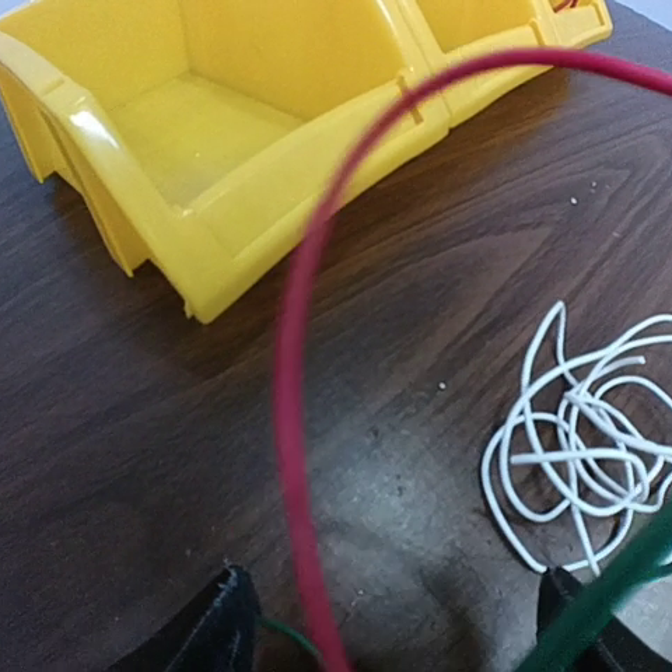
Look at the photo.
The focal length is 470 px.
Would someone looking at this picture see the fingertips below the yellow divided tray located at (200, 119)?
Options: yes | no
yes
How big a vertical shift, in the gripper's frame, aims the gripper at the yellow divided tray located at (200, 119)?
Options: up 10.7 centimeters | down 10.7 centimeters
up 10.7 centimeters
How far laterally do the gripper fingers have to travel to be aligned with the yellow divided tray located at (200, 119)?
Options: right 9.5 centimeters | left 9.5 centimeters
left 9.5 centimeters
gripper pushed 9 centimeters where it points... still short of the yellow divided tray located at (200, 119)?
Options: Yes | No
Yes
